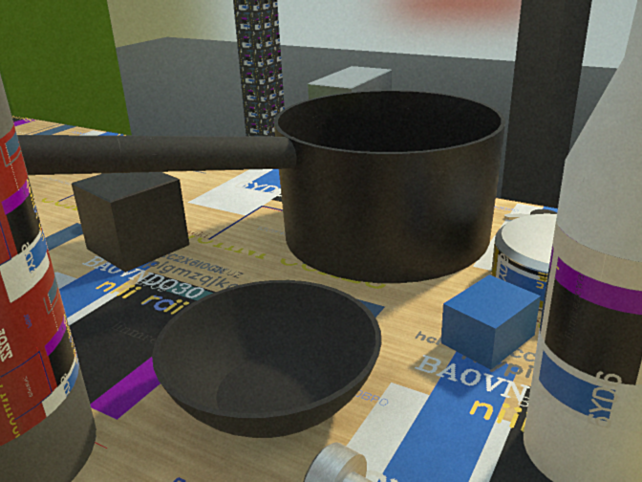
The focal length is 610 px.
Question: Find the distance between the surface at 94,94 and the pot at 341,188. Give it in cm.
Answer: 238.9

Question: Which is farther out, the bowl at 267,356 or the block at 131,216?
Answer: block

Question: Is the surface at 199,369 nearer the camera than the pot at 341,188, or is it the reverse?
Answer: surface at 199,369

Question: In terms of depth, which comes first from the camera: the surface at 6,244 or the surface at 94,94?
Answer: surface at 6,244

